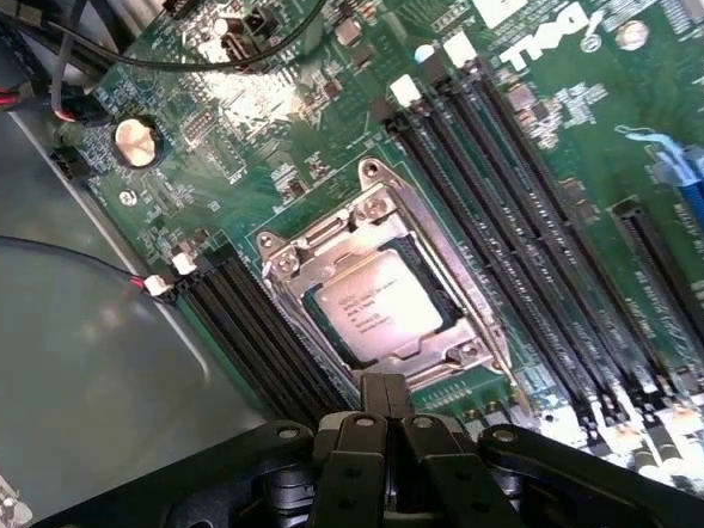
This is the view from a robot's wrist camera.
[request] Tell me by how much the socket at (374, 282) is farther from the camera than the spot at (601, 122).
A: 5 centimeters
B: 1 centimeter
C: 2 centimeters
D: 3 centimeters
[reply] D
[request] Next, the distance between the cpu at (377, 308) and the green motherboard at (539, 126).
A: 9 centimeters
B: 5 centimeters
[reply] A
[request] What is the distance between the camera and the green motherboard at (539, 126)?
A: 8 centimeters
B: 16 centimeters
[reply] B
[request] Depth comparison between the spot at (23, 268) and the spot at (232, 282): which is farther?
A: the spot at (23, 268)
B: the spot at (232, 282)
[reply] B
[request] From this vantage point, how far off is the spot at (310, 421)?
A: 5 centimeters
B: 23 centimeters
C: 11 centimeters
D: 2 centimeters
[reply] B
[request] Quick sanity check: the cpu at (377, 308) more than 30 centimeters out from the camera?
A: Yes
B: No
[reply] B
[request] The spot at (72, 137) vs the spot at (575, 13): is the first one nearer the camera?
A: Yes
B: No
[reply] B
